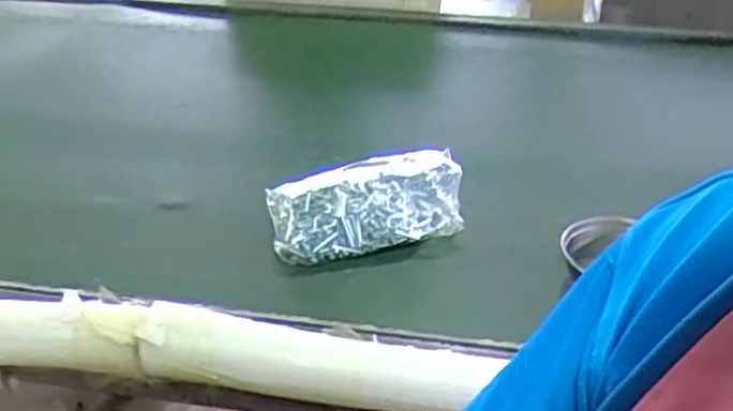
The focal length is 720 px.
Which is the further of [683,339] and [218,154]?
[218,154]

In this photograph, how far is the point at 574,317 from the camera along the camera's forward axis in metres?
0.29

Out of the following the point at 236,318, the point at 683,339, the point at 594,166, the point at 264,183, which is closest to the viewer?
the point at 683,339

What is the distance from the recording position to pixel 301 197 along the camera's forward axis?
990 millimetres

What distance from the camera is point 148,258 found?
107.5cm

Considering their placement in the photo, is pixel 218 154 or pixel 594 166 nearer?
pixel 218 154

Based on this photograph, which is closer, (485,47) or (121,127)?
(121,127)

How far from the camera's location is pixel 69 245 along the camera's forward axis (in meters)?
1.03

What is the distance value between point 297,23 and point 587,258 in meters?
1.05

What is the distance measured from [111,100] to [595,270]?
126.7cm

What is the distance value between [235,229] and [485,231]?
0.39m

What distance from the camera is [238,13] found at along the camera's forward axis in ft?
5.97

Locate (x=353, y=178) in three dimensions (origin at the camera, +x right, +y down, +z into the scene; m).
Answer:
(-0.019, -0.038, 1.003)

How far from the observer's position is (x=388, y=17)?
169.5 centimetres

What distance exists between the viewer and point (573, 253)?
924 mm

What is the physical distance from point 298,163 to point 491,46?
0.46 meters

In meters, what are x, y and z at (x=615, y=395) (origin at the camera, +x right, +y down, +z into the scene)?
(0.082, 0.063, 0.237)

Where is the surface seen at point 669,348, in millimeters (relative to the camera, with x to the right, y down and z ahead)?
(96, 45, 228)

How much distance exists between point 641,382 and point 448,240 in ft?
2.52

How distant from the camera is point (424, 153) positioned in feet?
3.35

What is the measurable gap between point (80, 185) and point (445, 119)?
678 millimetres

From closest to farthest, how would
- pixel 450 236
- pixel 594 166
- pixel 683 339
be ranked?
pixel 683 339 < pixel 450 236 < pixel 594 166

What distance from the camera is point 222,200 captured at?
1.11 meters
